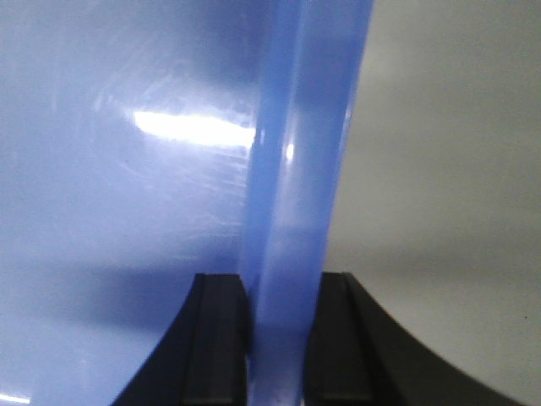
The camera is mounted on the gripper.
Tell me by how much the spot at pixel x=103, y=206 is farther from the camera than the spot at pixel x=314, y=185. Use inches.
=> 2.0
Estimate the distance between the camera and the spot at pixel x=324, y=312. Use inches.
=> 3.5
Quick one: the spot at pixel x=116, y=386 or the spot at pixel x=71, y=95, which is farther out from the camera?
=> spot at pixel x=116, y=386
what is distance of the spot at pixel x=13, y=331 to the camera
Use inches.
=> 6.1
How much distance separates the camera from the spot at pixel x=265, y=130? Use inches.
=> 5.6
